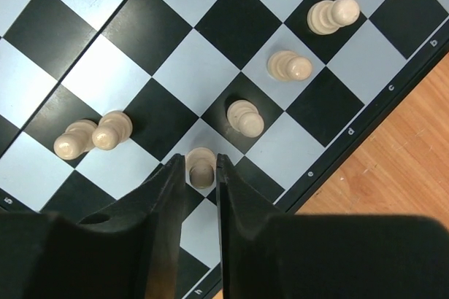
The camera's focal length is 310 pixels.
Question: Range to the cream turned-wood pawn near x=114, y=130, in centimeters? Round it. Number only.
Answer: 14

